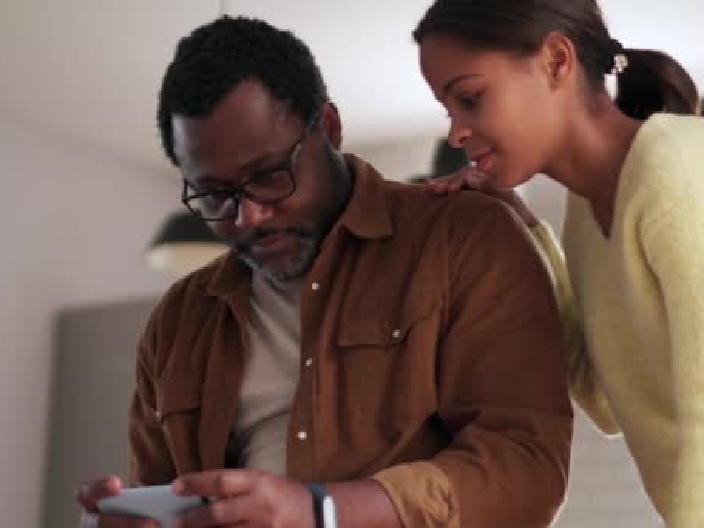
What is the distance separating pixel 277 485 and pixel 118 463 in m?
3.31

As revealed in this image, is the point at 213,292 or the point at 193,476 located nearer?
the point at 193,476

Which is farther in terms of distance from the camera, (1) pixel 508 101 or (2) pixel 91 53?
(2) pixel 91 53

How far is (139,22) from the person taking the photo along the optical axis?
392 cm

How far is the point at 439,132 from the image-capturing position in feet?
16.6

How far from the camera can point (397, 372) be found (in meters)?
1.37

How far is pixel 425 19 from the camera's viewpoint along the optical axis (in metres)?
1.38

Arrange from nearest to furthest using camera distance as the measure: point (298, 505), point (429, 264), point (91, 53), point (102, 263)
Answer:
point (298, 505) → point (429, 264) → point (91, 53) → point (102, 263)

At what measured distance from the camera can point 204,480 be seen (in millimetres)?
1142

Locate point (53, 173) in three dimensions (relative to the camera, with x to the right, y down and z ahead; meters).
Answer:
(-1.24, -0.37, 4.93)

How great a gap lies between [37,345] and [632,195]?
394cm

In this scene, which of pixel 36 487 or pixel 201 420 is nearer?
pixel 201 420

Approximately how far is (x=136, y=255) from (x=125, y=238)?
0.10 meters

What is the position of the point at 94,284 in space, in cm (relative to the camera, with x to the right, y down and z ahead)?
(-109, 9, 504)

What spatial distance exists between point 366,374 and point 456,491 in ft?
0.70

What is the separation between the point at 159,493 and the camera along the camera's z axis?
1229 mm

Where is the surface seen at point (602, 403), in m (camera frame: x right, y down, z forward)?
(0.30, 0.17, 1.43)

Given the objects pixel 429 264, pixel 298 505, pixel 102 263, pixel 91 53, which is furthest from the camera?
pixel 102 263

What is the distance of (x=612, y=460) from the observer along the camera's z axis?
13.5ft

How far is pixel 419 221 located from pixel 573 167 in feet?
0.78

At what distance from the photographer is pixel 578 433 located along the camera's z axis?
4.18 metres

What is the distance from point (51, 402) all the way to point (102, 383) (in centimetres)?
30

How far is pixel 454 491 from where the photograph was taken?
1222 mm
